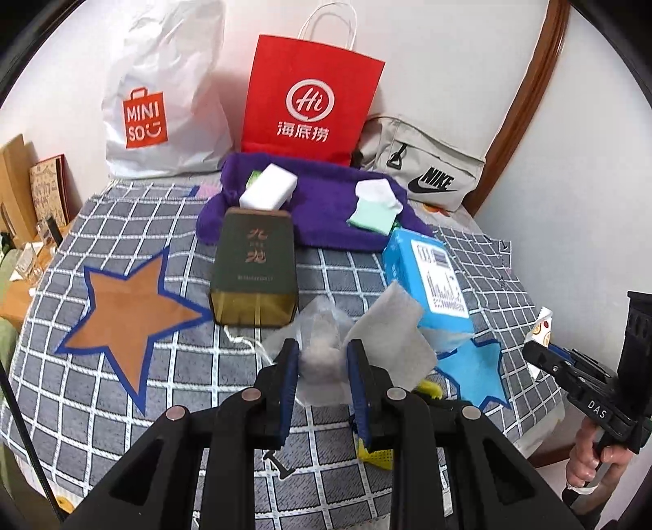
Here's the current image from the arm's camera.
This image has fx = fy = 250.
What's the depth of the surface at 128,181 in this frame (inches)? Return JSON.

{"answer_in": 12.8}

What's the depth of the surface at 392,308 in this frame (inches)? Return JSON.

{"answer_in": 4.9}

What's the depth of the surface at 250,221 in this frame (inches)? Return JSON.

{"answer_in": 10.0}

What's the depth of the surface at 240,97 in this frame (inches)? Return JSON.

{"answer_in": 16.0}

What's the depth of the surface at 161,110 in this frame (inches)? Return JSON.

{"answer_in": 9.7}

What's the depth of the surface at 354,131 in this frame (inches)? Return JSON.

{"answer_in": 16.5}

